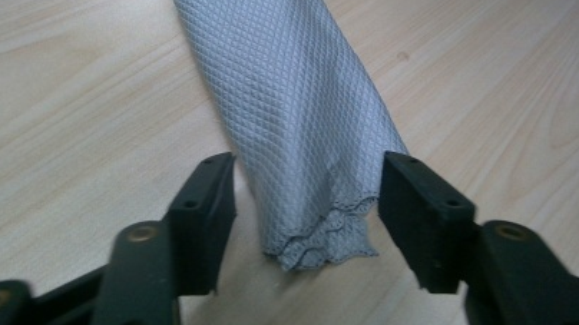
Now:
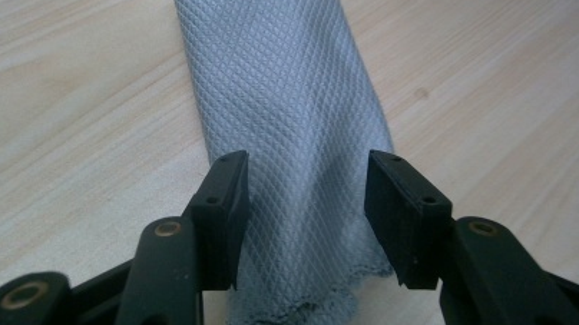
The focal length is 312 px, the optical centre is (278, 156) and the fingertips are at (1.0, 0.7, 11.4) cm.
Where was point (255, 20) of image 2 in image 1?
[245, 2]
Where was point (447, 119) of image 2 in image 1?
[427, 75]
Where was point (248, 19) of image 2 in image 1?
[238, 3]
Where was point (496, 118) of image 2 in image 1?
[467, 73]
